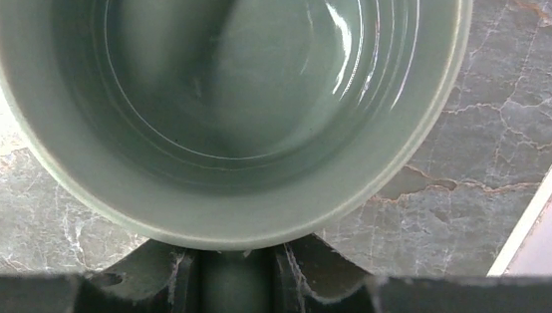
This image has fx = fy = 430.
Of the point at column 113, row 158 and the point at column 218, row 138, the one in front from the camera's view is the point at column 113, row 158.
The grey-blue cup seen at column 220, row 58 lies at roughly 15.0 centimetres from the camera.
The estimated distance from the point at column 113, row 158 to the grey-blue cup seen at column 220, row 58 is 6.5 centimetres.
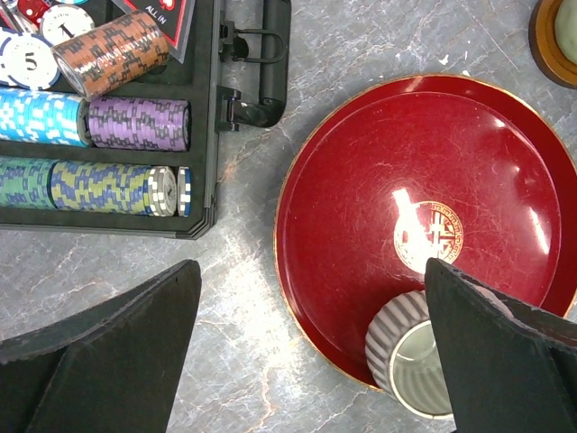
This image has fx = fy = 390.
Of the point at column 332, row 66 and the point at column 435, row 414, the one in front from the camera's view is the point at column 435, row 414.
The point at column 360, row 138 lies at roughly 36.6 centimetres from the camera.
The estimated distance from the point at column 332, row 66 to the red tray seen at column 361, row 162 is 9.5 centimetres.
